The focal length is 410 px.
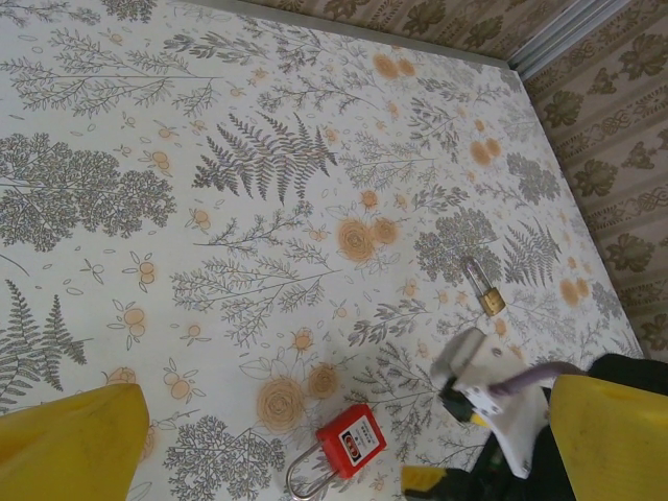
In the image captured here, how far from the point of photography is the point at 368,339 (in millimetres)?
382

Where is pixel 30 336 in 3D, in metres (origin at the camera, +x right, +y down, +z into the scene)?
(-0.194, 0.054, 0.254)

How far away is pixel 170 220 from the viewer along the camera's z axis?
0.324 metres

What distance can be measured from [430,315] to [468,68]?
43.6 centimetres

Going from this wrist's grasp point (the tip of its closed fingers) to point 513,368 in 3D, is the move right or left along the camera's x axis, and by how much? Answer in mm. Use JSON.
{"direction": "right", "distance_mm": 106}

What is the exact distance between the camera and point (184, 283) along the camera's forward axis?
0.313m

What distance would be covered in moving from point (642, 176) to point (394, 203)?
474 mm

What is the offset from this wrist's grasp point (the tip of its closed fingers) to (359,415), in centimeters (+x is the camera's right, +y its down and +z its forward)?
(1.6, 10.0, 23.6)

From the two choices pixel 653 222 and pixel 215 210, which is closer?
pixel 215 210

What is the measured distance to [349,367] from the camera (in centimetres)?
36.2

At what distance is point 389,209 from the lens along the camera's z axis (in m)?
0.453

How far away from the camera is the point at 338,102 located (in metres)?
0.468

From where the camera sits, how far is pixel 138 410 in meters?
0.091

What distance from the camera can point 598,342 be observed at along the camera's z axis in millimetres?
580

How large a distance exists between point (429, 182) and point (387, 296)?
173 mm

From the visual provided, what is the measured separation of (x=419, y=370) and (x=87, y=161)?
342 millimetres

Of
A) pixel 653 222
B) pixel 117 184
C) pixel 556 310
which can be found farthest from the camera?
pixel 653 222

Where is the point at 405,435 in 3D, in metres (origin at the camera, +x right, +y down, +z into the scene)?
(0.062, 0.168, 0.368)

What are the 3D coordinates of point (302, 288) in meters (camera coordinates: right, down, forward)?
(-0.032, 0.033, 0.364)

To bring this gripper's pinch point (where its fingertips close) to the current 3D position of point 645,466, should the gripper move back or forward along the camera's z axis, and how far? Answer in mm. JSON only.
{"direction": "back", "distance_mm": 29}

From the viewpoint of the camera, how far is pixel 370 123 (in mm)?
483

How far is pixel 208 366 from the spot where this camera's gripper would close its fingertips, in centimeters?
23.6

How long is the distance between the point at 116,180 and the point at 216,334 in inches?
5.61

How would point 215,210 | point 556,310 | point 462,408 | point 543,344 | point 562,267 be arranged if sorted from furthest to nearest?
point 562,267, point 556,310, point 543,344, point 215,210, point 462,408

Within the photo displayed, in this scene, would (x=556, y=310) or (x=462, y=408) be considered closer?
(x=462, y=408)

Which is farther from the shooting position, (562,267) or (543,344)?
(562,267)

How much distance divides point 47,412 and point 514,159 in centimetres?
66.4
